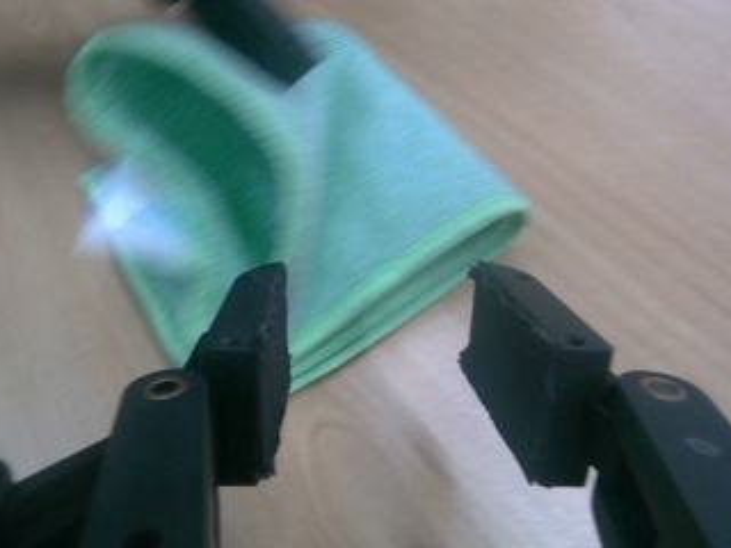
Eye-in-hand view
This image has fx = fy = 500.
In camera coordinates, the folded cloth at (357, 195) has a depth of 0.165 m.
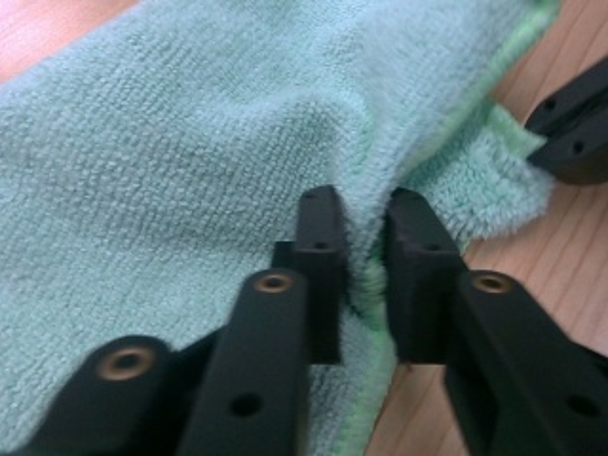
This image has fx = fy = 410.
In camera coordinates, the cloth at (139, 160) has a depth of 0.094 m.
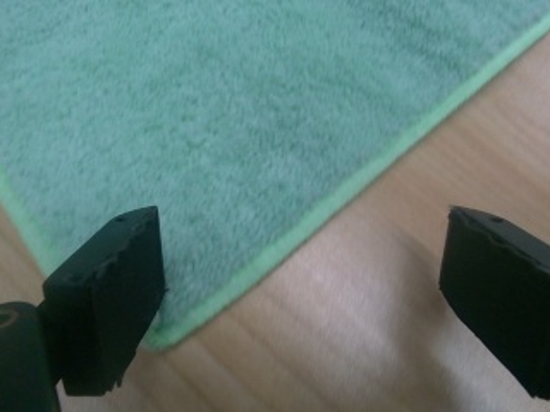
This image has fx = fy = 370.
In camera coordinates, the towel at (232, 110) has a depth of 0.130 m.
